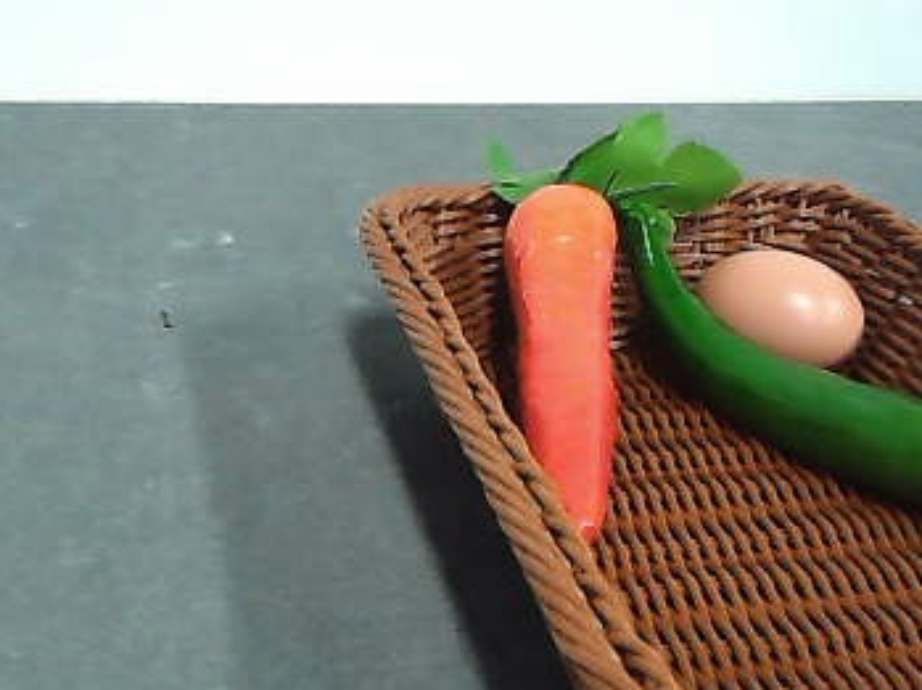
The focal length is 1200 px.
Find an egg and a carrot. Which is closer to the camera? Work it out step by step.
Egg: pixel (780, 305), depth: about 41.0 cm
Carrot: pixel (566, 352), depth: about 36.4 cm
Compare the depths: 36.4 < 41.0
Closer: carrot
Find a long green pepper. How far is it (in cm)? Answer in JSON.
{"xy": [825, 411], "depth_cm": 37.0}
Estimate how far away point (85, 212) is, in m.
0.563
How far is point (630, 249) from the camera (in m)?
0.424
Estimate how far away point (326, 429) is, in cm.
41.3
